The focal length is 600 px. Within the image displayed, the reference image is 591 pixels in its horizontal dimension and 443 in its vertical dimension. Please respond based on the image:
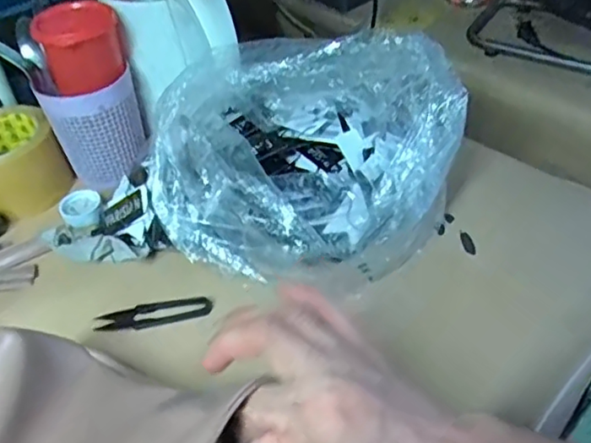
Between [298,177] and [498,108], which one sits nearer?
[298,177]

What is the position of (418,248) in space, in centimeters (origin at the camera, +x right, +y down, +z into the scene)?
(10.9, 2.4, 52.7)

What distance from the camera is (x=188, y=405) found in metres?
0.326

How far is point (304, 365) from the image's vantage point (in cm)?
29.0

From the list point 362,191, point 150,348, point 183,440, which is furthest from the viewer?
point 362,191

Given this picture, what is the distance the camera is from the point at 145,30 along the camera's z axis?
0.596 meters

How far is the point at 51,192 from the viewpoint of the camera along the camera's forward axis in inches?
25.35

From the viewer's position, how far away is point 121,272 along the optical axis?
56.0 cm

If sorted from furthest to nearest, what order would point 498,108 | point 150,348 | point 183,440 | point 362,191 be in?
point 498,108 → point 362,191 → point 150,348 → point 183,440

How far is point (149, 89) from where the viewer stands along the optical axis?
63.4cm

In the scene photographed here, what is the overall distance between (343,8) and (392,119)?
16.89 inches

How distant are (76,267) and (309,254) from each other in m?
0.223

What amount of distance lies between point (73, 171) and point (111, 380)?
0.322 metres

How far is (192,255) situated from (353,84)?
21.7 centimetres

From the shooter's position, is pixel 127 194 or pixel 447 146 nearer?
pixel 447 146

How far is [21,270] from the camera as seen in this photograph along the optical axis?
1.826 feet

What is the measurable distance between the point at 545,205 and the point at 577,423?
0.776 ft

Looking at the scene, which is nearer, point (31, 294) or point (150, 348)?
point (150, 348)

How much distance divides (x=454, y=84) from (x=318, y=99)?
137 millimetres

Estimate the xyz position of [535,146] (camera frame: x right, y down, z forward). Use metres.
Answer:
(0.326, -0.102, 0.810)

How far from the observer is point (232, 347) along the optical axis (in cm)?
30.1

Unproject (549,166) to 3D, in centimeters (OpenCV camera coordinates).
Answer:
(34.7, -7.6, 81.4)

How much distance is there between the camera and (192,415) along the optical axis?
0.314m
